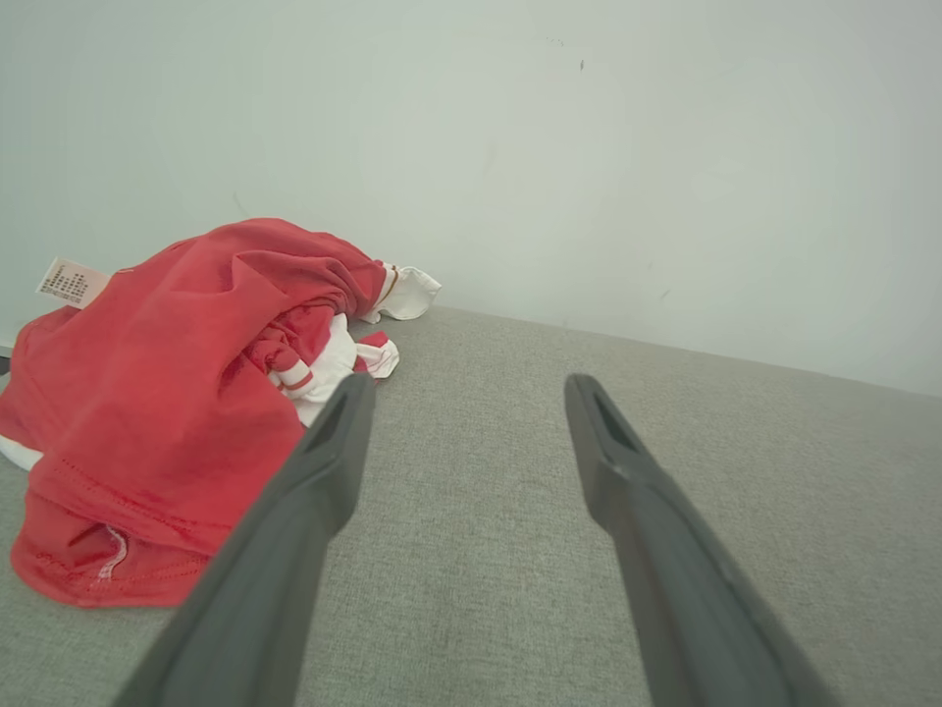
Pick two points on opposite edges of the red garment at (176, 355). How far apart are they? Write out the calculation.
Actual span ~ 23.4 cm
Endpoints: (43, 592), (252, 220)
Apparent span = sqrt((252 - 43)**2 + (592 - 220)**2) = 427 px
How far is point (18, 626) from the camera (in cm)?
18.2
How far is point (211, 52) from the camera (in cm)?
55.7
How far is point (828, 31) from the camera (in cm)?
49.9
